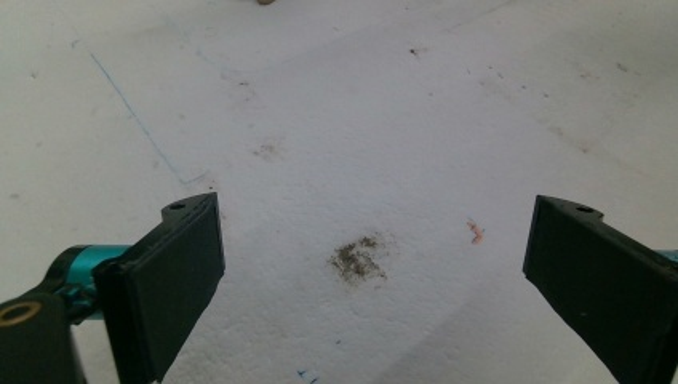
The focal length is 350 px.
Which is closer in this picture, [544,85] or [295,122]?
[295,122]

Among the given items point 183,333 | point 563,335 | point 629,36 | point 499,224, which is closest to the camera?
point 183,333

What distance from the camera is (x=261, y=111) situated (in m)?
0.197

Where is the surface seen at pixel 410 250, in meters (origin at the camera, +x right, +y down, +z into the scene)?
(0.031, 0.026, 0.153)

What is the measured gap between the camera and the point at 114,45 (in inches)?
8.82

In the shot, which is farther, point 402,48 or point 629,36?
point 629,36

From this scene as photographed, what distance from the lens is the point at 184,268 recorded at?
0.247 ft

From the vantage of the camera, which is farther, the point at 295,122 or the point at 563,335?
the point at 295,122

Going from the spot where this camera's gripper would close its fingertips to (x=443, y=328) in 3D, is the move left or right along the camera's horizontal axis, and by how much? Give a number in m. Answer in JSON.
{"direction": "right", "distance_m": 0.031}

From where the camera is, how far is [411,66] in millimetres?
229

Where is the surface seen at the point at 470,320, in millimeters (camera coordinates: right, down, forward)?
(52, 51, 137)

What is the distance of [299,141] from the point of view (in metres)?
0.185

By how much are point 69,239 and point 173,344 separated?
0.367 ft

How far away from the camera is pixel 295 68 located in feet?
0.726

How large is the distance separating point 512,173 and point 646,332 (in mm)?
129

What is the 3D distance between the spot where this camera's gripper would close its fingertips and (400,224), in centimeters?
5.1

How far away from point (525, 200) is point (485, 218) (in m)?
0.025

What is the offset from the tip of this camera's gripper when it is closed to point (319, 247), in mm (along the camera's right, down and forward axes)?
(-18, 16, 38)

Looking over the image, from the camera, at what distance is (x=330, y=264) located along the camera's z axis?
14.7 cm

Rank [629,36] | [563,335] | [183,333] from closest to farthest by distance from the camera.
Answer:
[183,333]
[563,335]
[629,36]

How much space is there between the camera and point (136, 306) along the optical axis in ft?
0.195

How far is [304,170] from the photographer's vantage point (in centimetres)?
17.5

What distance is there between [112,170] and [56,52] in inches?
4.50

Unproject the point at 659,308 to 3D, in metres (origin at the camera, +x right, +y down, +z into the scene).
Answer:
(0.056, 0.020, 0.061)

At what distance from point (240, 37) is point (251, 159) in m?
0.110

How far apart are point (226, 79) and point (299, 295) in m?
0.142

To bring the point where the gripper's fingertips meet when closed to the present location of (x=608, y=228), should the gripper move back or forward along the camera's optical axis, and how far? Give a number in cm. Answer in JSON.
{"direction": "back", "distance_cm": 3.7}
